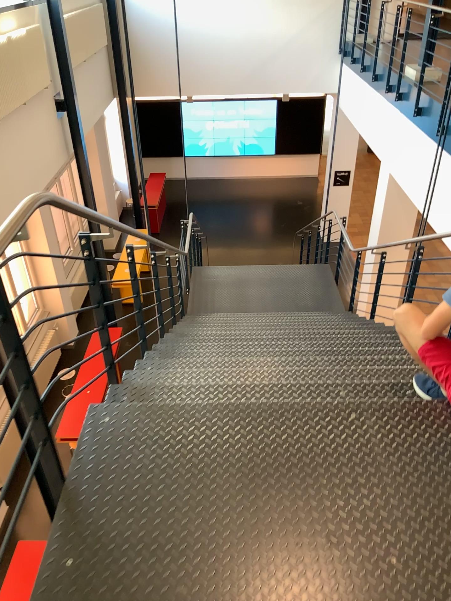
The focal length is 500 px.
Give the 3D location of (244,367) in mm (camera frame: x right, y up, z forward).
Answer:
(108, -383, 2880)

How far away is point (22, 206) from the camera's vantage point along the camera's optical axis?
135cm

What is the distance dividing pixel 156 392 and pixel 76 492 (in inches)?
22.7

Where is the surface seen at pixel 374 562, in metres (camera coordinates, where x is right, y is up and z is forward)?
(0.45, -0.79, 1.52)

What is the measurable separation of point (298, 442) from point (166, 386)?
2.40 ft

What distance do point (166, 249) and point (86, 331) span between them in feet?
4.85

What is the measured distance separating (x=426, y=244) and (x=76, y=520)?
3641 mm

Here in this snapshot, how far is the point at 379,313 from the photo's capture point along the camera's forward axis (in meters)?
4.84

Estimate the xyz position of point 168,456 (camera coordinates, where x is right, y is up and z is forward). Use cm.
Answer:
(-21, -57, 185)

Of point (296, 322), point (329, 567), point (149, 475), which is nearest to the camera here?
point (329, 567)

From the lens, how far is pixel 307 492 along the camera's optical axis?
1.72 meters

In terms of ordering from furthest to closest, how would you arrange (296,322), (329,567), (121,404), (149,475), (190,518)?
(296,322) > (121,404) > (149,475) > (190,518) > (329,567)

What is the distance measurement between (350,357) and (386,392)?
2.86ft

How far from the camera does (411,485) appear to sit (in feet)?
5.70

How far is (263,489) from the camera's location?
68.1 inches

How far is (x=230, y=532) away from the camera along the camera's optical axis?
5.27 ft

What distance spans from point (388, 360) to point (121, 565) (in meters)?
2.05

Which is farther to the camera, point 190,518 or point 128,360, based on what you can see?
point 128,360

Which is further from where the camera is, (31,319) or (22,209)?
(31,319)

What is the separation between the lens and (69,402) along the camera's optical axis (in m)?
1.92

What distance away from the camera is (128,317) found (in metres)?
3.32

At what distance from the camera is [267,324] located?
4.80 meters

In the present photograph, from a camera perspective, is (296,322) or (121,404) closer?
(121,404)
